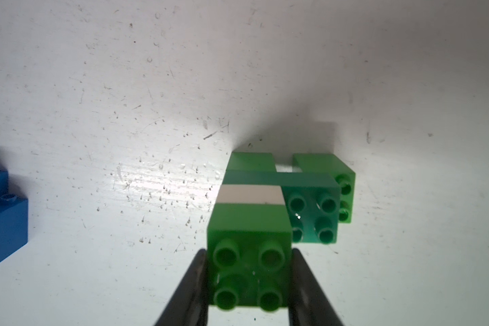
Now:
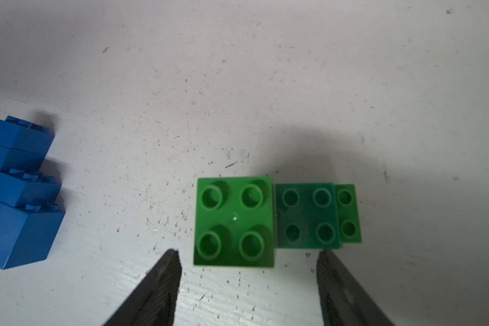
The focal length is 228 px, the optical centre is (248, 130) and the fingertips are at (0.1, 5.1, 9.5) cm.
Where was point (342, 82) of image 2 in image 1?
[337, 27]
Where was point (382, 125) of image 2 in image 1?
[373, 83]
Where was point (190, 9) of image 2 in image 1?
out of view
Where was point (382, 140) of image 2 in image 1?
[371, 100]
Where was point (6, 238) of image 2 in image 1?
out of view
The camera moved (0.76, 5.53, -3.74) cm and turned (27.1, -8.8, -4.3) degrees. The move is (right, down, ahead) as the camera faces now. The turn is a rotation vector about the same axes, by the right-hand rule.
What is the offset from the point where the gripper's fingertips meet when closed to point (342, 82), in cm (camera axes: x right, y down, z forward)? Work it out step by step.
In image 1: (337, 27)
Lens distortion: small
Without the rotation = (337, 27) rotated by (-27.1, 8.8, 4.3) degrees = (374, 146)
Parallax in y = 146 - 82 = 64 px
Pixels from centre = 146 - 130 = 16 px
Depth = (focal length * move down - pixels from centre * move ahead) / parallax = (228 * 5.53 - 16 * (-3.74)) / 64 = (1260.84 - (-59.84)) / 64 = 1320.68 / 64 = 20.6 cm
Right of the camera ~ 8.5 cm
Down from the camera ~ -4.1 cm
Offset = (right, down, depth) - fingertips = (8.5, -4.1, 20.6) - (0.1, 5.1, 9.5) = (8.4, -9.2, 11.1) cm
Between the fingers? no
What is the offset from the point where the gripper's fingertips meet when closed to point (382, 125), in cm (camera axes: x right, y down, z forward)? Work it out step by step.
In image 1: (373, 83)
Lens distortion: small
Without the rotation = (373, 83) rotated by (-27.1, 8.8, 4.3) degrees = (427, 207)
Parallax in y = 207 - 125 = 82 px
Pixels from centre = 207 - 130 = 77 px
Depth = (focal length * move down - pixels from centre * move ahead) / parallax = (228 * 5.53 - 77 * (-3.74)) / 82 = (1260.84 - (-287.98)) / 82 = 1548.82 / 82 = 18.9 cm
Right of the camera = (x - centre x) * depth / focal length = (382 - 248) * 18.9 / 228 = 11.1 cm
Down from the camera = (y - centre y) * depth / focal length = (125 - 130) * 18.9 / 228 = -0.4 cm
Offset = (right, down, depth) - fingertips = (11.1, -0.4, 18.9) - (0.1, 5.1, 9.5) = (11.0, -5.5, 9.4) cm
Between the fingers? no
